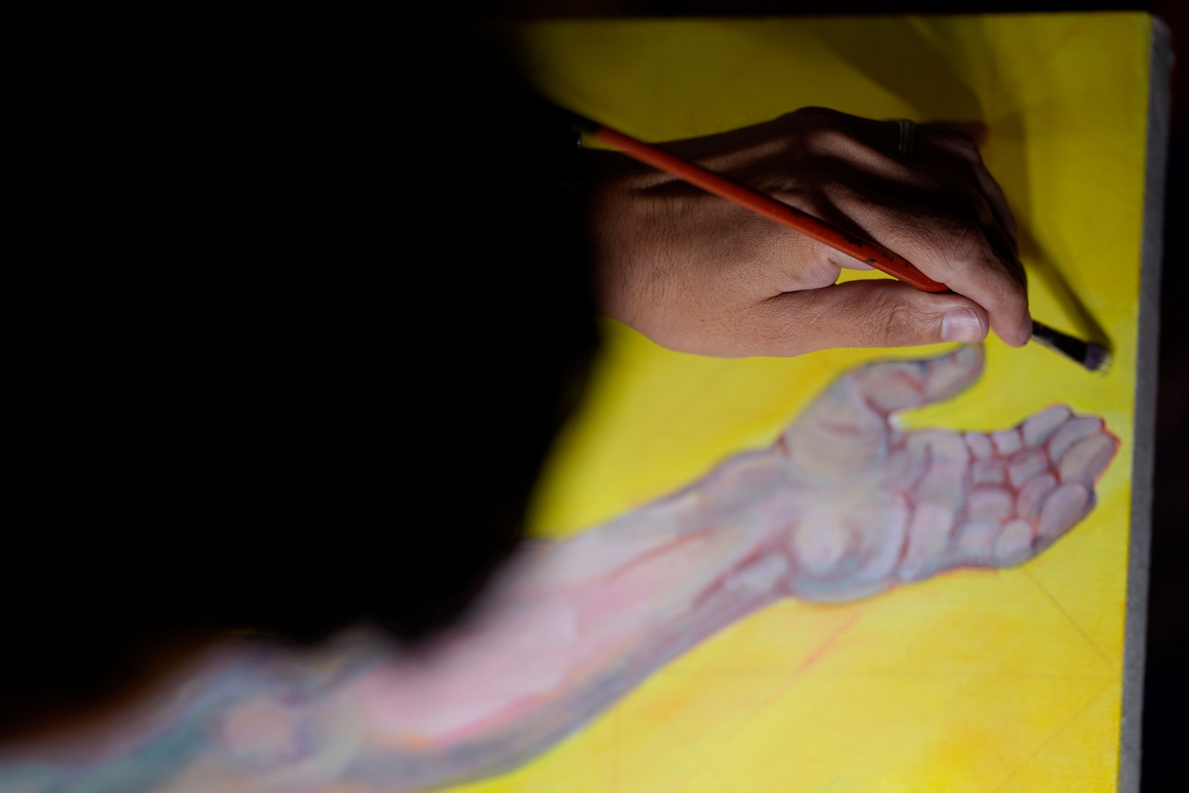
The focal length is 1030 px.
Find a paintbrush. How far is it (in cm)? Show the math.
Pixel: (819, 232)
Edges: (558, 108), (1109, 360)
Apparent size = sqrt((1109 - 558)**2 + (360 - 108)**2) = 606 px
Actual size ~ 17.5 cm
Depth = focal length * actual size / apparent size = 1030 * 17.5 / 606 = 29.7 cm
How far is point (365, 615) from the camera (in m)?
0.36
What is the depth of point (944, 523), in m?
0.34
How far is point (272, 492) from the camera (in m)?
0.36
